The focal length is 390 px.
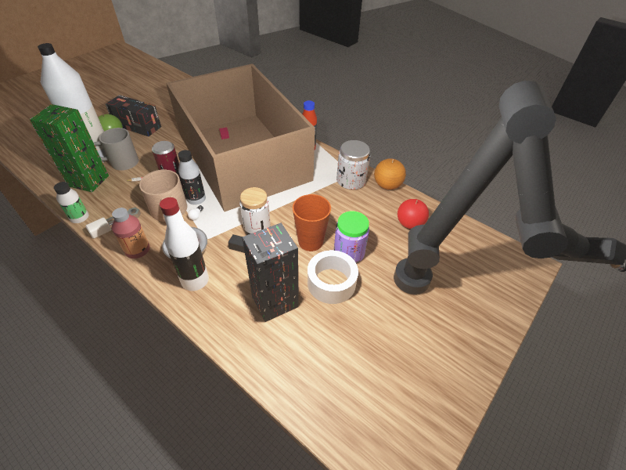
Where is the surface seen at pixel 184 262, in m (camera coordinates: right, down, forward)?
(-0.251, 0.053, 0.768)

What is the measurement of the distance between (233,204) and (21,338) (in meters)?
1.094

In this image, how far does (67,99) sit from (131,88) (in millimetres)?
475

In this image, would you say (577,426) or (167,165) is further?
(577,426)

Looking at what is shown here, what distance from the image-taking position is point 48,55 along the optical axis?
0.914 metres

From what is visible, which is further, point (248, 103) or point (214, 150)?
point (248, 103)

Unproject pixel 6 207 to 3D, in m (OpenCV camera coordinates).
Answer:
(-1.481, -0.131, 1.904)

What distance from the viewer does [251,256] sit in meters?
0.675

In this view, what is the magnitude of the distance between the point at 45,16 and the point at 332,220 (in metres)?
1.326

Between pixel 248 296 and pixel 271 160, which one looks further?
pixel 271 160

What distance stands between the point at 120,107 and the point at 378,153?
4.752ft

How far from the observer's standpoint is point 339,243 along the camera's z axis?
2.813 feet

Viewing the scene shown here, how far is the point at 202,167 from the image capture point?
1059mm

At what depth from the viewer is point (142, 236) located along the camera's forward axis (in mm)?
875

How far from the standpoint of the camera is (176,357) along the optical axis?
1.424m

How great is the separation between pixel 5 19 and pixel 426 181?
73.83 inches

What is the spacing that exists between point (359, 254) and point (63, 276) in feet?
4.559

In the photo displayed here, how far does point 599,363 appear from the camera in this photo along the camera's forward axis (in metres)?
1.446

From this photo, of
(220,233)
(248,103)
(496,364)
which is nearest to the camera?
(496,364)

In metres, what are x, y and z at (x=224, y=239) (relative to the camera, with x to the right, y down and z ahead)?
(-0.213, 0.010, 0.942)

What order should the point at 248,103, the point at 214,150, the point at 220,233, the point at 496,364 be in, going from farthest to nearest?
the point at 248,103
the point at 214,150
the point at 220,233
the point at 496,364

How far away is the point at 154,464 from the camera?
119.8cm

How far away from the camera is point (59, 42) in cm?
148.6
